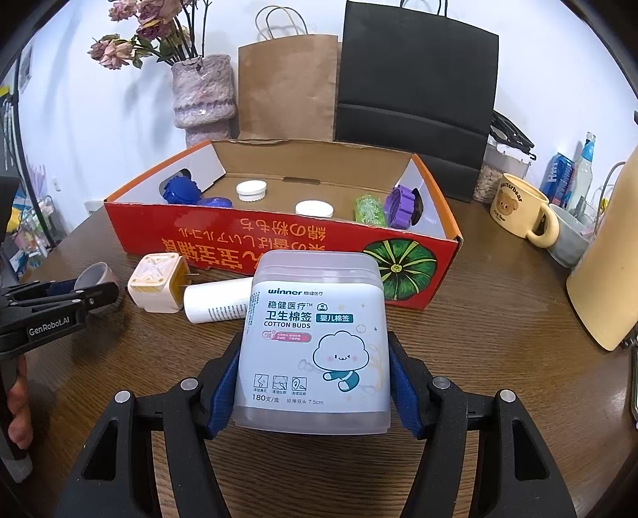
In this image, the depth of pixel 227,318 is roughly 6.2 inches.
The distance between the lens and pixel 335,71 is 12.5 inches.
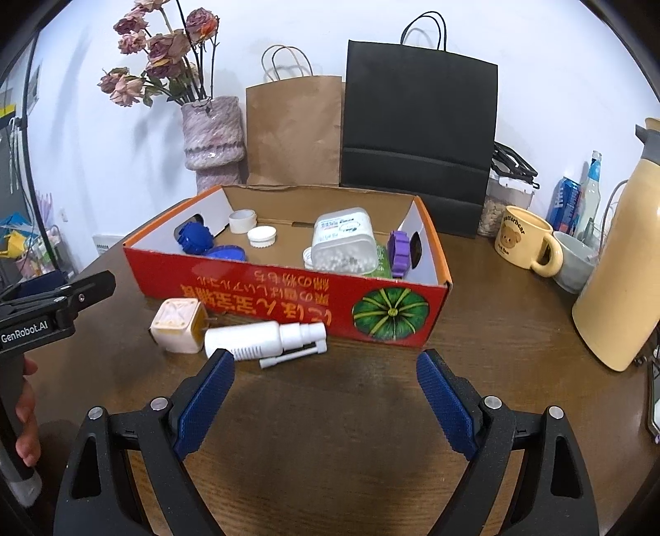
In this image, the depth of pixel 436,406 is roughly 3.3 inches.
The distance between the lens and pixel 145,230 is 9.6 inches.
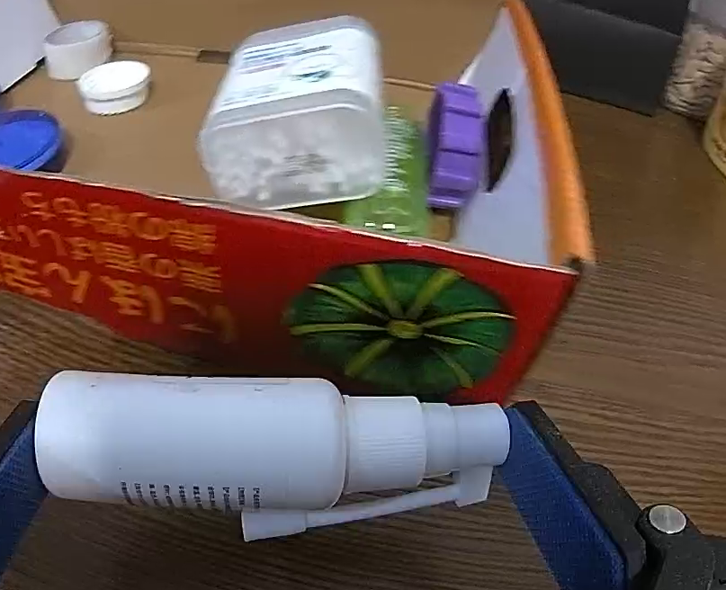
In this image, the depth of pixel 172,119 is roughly 10.6 inches.
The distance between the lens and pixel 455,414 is 4.4 inches.
